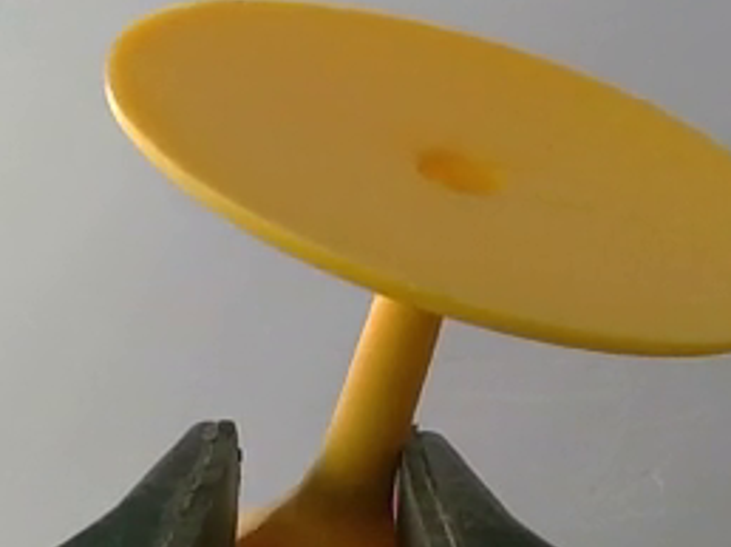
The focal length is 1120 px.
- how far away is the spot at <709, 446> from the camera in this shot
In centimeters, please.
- Roughly 74.9 cm.
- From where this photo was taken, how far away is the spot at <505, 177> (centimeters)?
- About 11.8 cm.
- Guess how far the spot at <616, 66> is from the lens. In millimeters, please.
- Its depth is about 718 mm.
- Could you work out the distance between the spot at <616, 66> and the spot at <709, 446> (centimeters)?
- About 26.0 cm.
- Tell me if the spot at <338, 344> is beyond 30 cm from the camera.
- yes
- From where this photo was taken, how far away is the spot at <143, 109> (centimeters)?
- About 12.0 cm.
